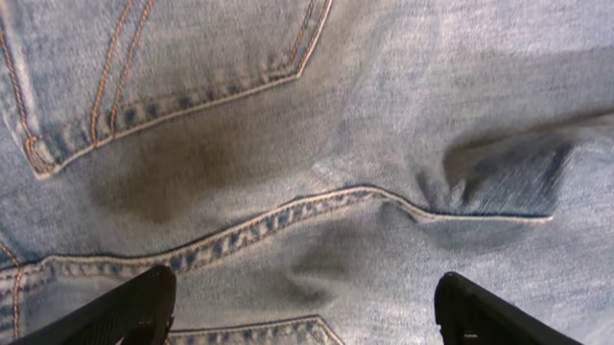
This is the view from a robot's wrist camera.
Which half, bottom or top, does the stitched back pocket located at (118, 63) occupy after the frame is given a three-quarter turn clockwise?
bottom
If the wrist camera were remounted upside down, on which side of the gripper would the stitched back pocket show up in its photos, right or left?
right
